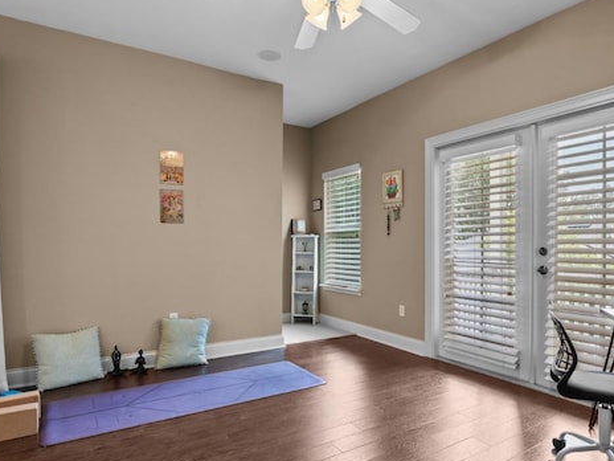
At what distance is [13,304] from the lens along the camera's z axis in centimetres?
330

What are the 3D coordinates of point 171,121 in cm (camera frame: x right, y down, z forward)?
(-131, -105, 400)

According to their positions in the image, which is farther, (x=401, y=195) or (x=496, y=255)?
(x=401, y=195)

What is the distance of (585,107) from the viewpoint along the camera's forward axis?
286 cm

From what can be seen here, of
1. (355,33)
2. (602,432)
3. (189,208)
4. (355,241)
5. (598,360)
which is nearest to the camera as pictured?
(602,432)

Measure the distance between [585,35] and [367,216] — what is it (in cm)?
277

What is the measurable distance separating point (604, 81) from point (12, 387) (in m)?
4.97

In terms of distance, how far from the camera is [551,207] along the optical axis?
122 inches

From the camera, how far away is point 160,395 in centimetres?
309

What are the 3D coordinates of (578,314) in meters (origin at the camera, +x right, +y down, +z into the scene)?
(2.00, 0.62, 2.87)

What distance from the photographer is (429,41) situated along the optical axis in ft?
11.6

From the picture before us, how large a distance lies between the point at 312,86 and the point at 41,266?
10.5 feet

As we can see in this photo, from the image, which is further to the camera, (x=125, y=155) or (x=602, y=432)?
(x=125, y=155)

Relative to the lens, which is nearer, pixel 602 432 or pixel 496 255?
pixel 602 432

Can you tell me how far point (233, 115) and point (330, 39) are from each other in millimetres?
1327

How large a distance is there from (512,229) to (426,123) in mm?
1439

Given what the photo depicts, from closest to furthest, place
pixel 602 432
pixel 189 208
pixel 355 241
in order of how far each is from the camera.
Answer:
pixel 602 432
pixel 189 208
pixel 355 241

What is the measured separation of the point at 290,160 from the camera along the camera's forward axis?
6.08 meters

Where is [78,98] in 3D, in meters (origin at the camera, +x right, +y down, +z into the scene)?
(-1.96, -1.13, 3.60)

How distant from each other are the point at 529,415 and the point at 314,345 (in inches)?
95.0

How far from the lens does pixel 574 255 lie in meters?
2.93

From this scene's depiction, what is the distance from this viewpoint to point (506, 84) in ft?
11.2

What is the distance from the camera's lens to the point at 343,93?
479cm
